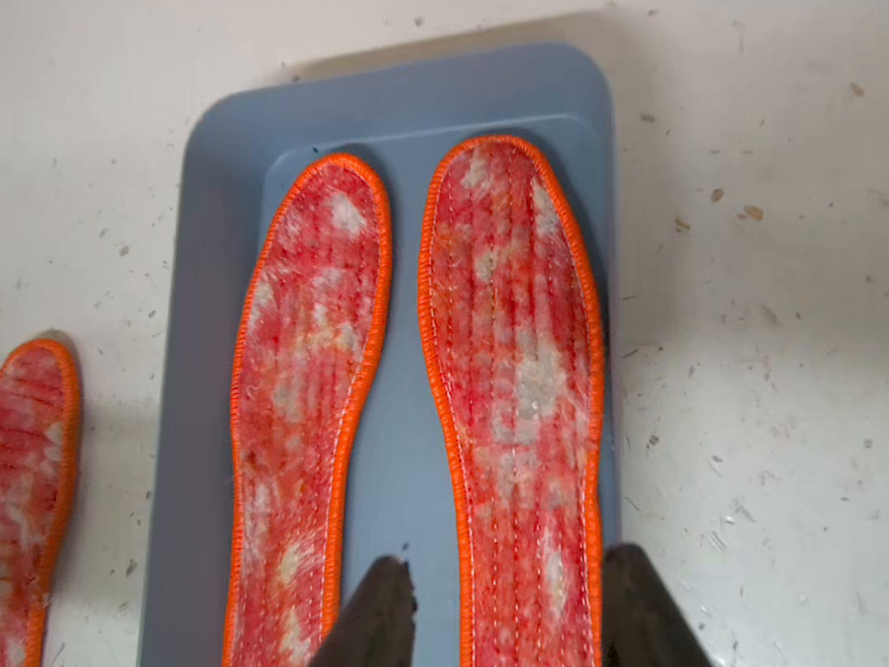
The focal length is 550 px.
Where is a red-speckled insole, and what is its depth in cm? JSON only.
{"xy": [511, 304], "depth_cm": 21.5}
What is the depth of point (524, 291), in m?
0.213
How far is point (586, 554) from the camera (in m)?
0.194
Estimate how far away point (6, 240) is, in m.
0.326
